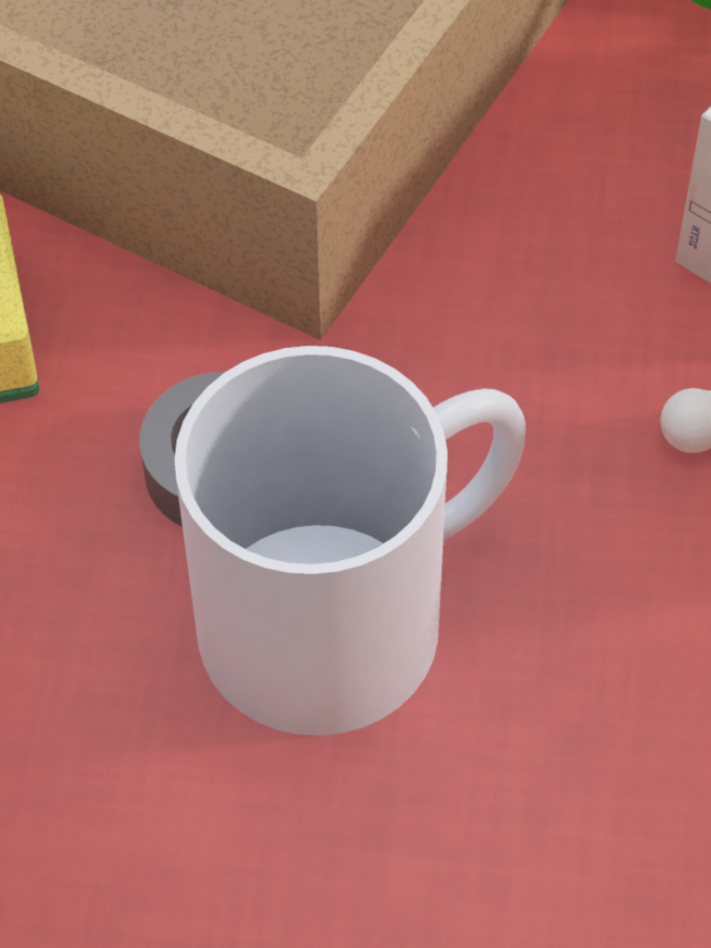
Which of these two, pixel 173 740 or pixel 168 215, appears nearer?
pixel 173 740

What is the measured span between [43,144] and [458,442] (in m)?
0.178

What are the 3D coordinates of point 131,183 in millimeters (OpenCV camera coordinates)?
(-76, -99, 782)

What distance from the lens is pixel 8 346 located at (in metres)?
0.755

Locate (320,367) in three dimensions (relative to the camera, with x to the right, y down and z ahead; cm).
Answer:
(-1.0, -3.1, 67.4)

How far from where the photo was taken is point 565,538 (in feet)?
2.462

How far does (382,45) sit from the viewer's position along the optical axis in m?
0.866

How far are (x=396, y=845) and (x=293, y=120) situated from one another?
0.953 ft

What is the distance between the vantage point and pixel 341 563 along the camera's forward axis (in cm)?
63.0

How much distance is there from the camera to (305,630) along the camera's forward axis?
65.6 cm

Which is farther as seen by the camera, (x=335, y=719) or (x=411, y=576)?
(x=335, y=719)

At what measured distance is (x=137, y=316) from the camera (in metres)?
0.801

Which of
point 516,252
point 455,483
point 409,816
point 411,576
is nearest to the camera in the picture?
point 411,576

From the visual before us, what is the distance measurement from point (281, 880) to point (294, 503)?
0.124 m

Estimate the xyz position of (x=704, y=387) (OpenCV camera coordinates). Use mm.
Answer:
(119, -30, 783)

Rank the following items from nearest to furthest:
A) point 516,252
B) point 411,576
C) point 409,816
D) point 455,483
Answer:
point 411,576 → point 409,816 → point 455,483 → point 516,252

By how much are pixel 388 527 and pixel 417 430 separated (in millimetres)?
71

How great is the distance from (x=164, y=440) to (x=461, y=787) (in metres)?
0.151

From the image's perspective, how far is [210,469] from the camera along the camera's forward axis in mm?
687

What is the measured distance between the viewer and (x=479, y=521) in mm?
754

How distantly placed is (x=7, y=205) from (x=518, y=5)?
0.654 ft

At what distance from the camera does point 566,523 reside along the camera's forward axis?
753 mm

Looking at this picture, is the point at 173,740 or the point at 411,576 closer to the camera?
the point at 411,576
